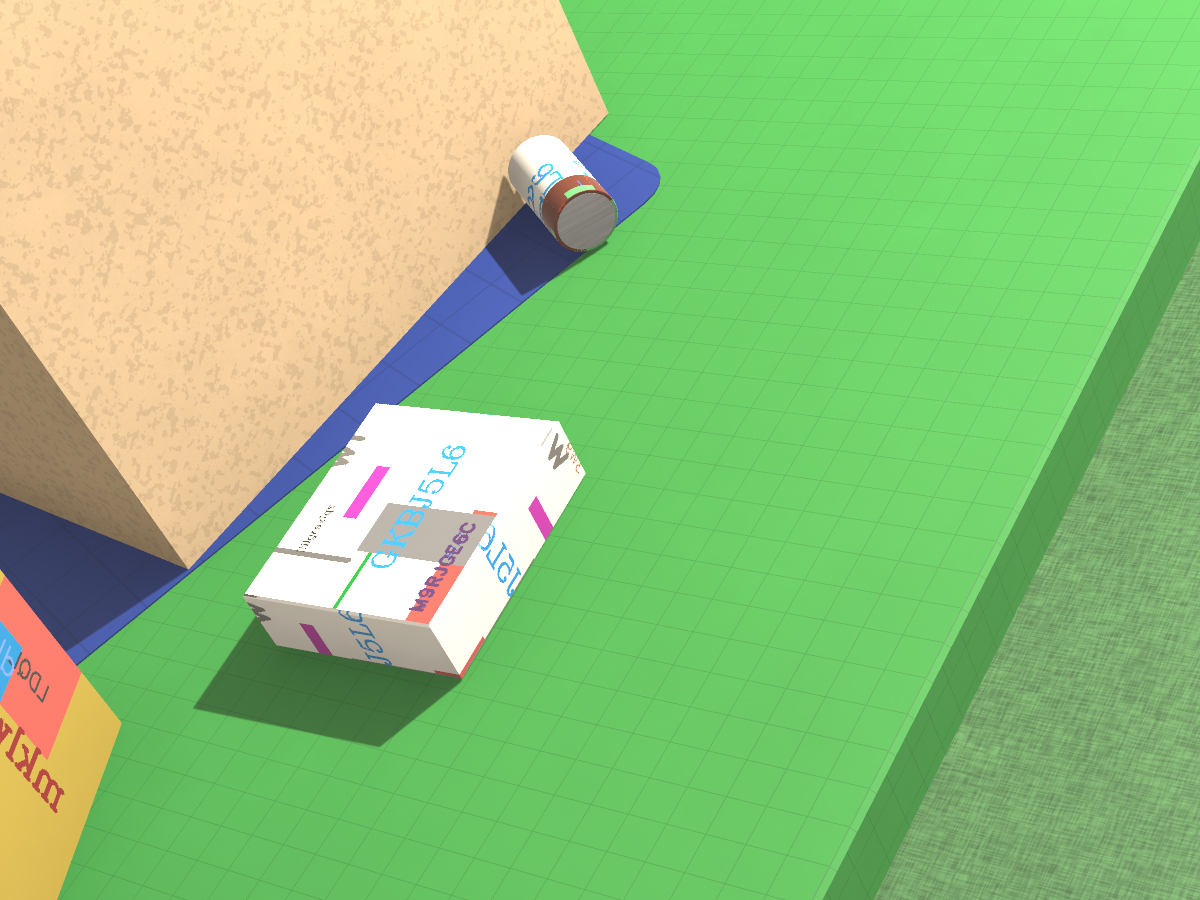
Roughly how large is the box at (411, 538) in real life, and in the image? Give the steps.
Real size ≈ 9.5 cm
Edges: (341, 656), (486, 415)
Size in the image = √((486 − 341)² + (656 − 415)²) = 281 px
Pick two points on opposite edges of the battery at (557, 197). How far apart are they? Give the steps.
Real size ≈ 2.5 cm
Edges: (537, 215), (587, 171)
Size in the image = √((587 − 537)² + (215 − 171)²) = 67 px
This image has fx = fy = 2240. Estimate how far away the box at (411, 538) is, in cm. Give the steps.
Depth = focal length × real size ÷ size in the image = 2240 × 9.5 ÷ 281 = 75.7 cm
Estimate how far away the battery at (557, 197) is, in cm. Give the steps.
Depth = focal length × real size ÷ size in the image = 2240 × 2.5 ÷ 67 = 83.6 cm
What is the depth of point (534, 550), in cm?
74.0
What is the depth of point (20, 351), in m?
0.740
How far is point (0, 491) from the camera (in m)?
0.875
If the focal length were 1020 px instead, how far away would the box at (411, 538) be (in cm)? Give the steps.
Depth = focal length × real size ÷ size in the image = 1020 × 9.5 ÷ 281 = 34.5 cm
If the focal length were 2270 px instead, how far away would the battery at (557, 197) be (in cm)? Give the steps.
Depth = focal length × real size ÷ size in the image = 2270 × 2.5 ÷ 67 = 84.7 cm
